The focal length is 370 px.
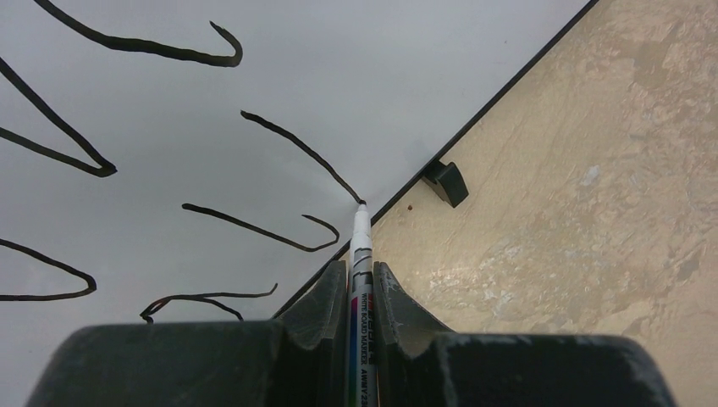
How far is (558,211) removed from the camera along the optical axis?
0.241m

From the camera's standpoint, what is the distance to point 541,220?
0.241 m

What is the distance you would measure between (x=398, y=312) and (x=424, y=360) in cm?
6.0

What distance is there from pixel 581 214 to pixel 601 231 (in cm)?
1.9

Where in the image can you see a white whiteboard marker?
[361,255]

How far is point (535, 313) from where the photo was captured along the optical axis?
25.0 cm

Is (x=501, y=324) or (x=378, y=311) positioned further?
(x=501, y=324)

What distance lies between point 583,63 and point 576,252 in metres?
0.122

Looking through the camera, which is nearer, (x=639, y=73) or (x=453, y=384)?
(x=453, y=384)

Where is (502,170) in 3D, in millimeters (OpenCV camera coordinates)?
(88, -25, 235)

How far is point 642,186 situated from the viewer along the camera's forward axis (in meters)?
0.241

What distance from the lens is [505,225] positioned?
0.240 meters

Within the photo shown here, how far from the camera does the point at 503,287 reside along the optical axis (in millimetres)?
246

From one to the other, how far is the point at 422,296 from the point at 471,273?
35 mm

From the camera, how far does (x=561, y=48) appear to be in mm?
227

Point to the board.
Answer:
(339, 69)

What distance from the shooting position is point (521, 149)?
0.234 metres

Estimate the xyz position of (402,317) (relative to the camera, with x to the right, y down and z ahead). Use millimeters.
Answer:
(9, 26, 87)

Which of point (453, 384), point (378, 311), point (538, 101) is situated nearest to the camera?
point (453, 384)
